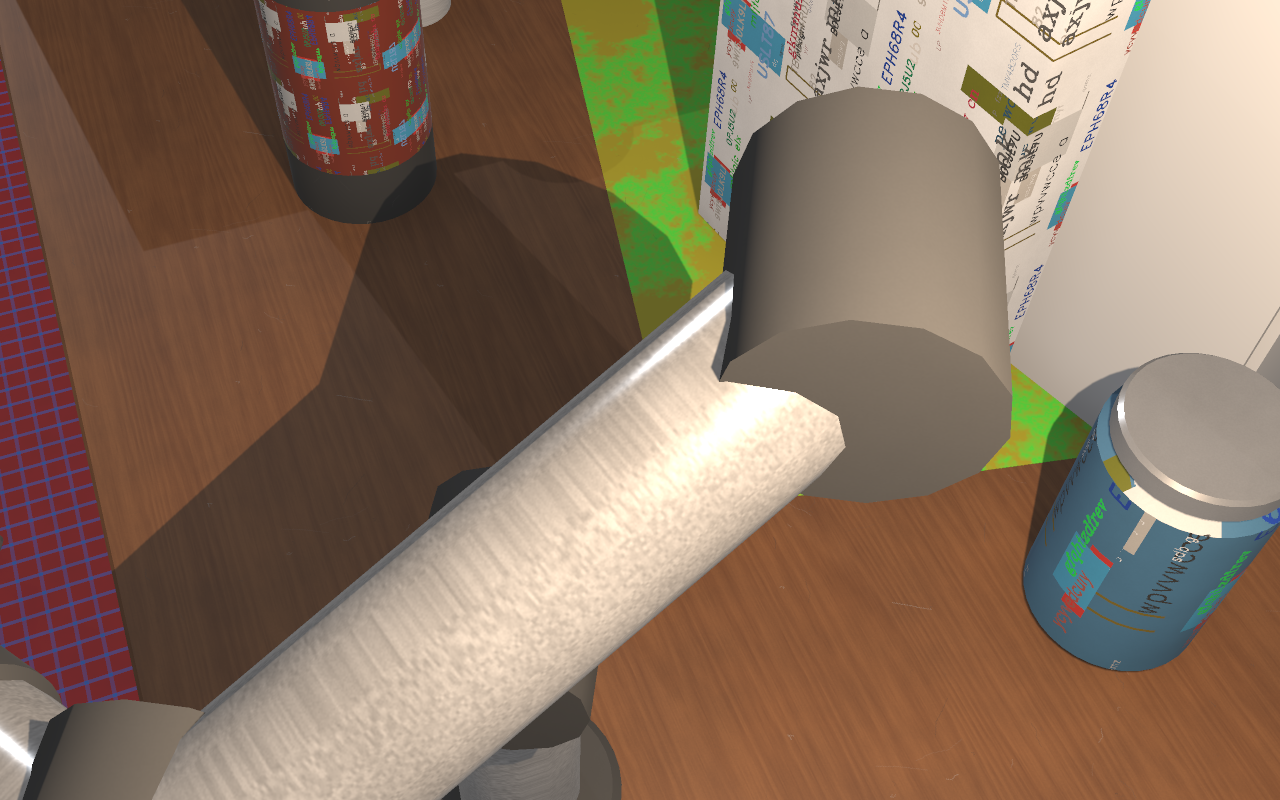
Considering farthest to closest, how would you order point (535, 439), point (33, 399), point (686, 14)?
point (33, 399) → point (686, 14) → point (535, 439)

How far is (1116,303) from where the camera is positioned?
2.327 feet

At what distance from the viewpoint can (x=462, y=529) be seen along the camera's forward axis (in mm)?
310

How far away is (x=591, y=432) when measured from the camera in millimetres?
310

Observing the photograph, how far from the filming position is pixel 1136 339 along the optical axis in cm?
71.2

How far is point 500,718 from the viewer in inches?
12.19

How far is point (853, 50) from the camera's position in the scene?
2.150ft

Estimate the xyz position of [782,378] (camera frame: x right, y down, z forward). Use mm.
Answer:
(31, -5, 302)

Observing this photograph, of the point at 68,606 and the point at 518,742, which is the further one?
the point at 68,606

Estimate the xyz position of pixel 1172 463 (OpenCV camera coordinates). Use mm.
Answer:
(219, 26, 576)

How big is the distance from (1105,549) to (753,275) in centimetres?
36.9

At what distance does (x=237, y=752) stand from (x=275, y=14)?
519mm

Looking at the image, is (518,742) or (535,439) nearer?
(535,439)

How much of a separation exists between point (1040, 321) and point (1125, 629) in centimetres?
18.6

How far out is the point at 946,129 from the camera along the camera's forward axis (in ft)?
1.07

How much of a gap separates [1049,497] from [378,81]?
1.393 ft

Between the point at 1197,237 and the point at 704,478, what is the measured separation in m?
0.43

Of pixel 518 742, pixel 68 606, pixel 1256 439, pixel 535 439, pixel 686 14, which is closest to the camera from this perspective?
pixel 535 439

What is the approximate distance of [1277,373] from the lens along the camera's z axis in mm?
717

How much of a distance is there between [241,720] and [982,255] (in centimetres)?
19.2

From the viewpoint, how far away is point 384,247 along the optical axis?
832 mm

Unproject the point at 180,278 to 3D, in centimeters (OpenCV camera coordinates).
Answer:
(-26.6, -7.0, 81.1)

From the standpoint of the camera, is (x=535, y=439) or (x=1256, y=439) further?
(x=1256, y=439)
